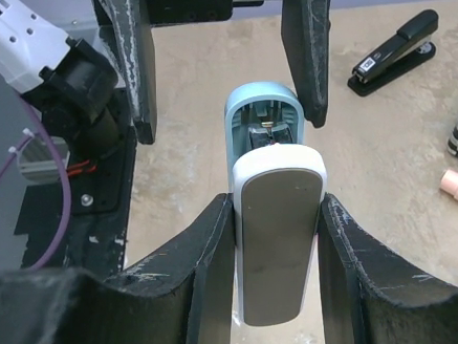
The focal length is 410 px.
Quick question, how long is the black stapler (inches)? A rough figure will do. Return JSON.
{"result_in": 6}
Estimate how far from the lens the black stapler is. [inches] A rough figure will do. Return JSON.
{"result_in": 23}
